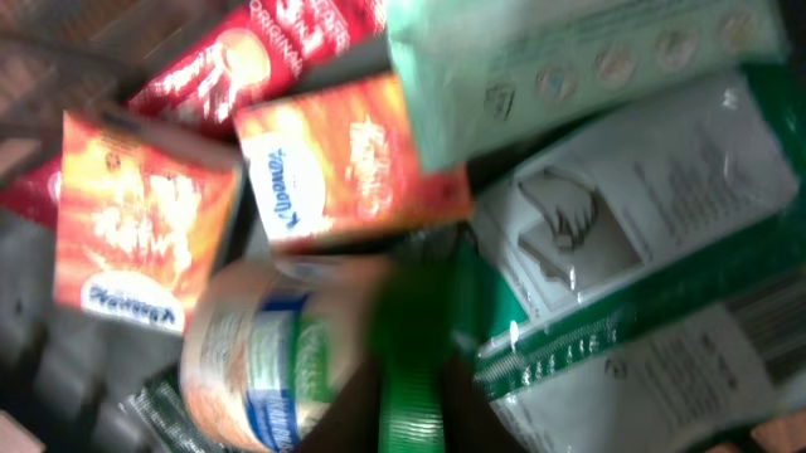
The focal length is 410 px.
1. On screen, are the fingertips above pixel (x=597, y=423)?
yes
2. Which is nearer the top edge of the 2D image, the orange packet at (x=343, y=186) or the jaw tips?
the orange packet at (x=343, y=186)
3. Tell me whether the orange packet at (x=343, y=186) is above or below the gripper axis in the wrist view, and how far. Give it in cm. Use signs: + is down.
-2.5
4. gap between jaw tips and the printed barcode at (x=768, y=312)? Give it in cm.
13.7
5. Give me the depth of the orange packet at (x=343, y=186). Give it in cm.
13.5
